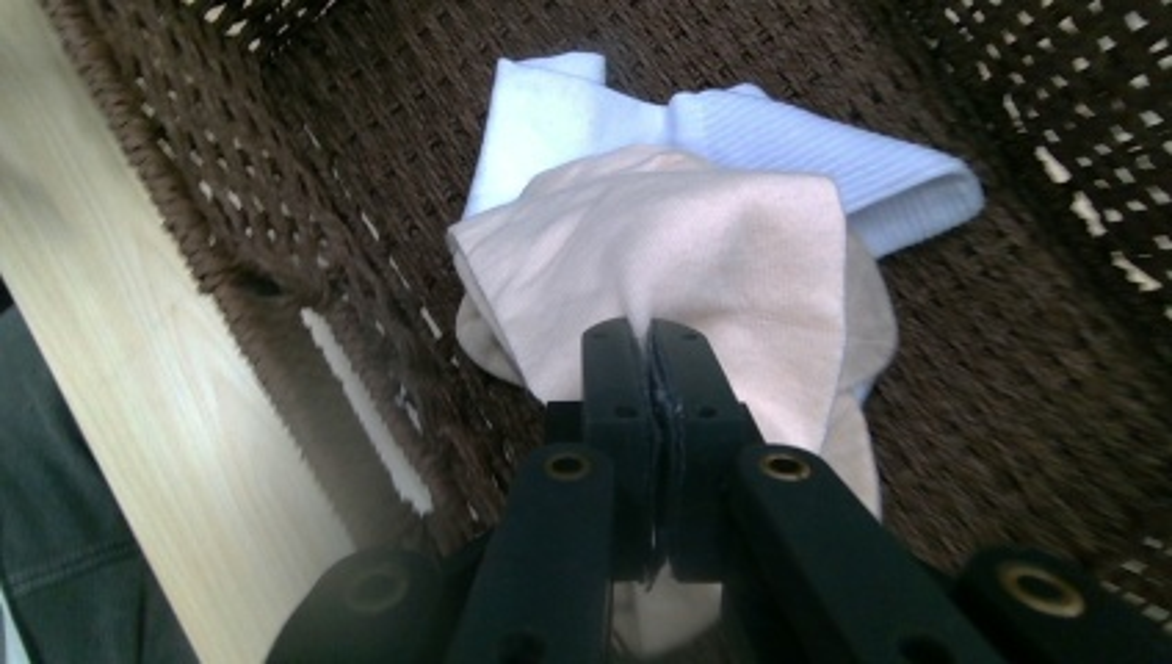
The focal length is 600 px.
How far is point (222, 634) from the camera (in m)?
0.265
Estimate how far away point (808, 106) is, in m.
0.251
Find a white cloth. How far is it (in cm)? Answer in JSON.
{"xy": [562, 117], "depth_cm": 25.0}
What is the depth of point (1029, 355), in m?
0.230
